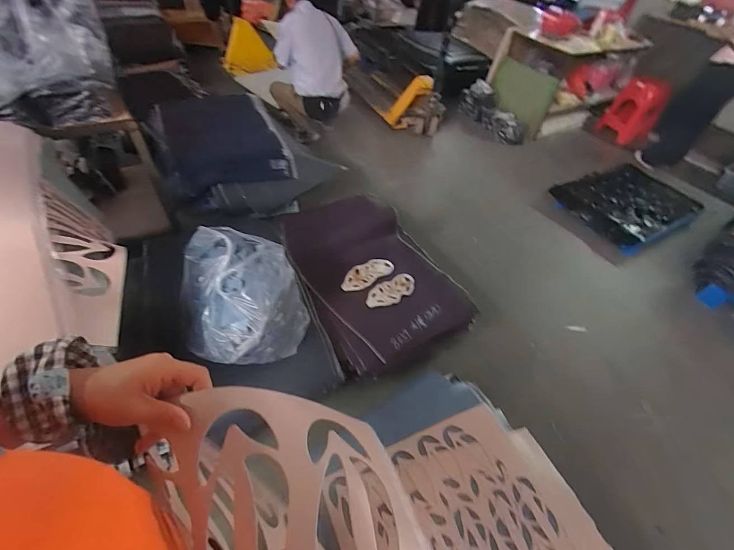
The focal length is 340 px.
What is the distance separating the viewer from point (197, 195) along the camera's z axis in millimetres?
1641

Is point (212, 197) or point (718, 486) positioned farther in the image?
point (718, 486)

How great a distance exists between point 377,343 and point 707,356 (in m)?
1.969

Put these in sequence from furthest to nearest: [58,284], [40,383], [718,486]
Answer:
[718,486] → [58,284] → [40,383]

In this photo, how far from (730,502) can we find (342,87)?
3372 mm

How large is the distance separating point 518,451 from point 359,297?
30.26 inches

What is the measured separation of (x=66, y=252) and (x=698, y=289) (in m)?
2.722

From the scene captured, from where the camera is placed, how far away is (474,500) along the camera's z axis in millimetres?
893

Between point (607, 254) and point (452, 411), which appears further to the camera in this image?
point (607, 254)

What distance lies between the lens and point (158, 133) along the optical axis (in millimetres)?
1889

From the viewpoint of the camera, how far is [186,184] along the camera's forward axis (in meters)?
1.679

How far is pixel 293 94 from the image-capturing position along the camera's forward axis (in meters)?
2.356

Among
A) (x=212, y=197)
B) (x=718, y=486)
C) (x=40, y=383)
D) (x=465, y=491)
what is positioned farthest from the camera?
(x=718, y=486)

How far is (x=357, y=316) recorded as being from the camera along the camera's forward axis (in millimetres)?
1363

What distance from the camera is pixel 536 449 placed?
100.4 cm

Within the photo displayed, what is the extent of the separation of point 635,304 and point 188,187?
2665 mm

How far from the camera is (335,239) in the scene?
5.639ft

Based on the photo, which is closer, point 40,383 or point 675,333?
point 40,383

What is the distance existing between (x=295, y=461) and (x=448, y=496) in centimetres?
78.8

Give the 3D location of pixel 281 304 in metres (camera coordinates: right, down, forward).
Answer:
(-0.269, 0.094, 1.063)

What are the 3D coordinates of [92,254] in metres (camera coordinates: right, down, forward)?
(-0.602, -0.046, 0.739)

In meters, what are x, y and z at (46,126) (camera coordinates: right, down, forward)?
(-1.122, -0.519, 1.179)

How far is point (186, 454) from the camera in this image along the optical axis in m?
0.313
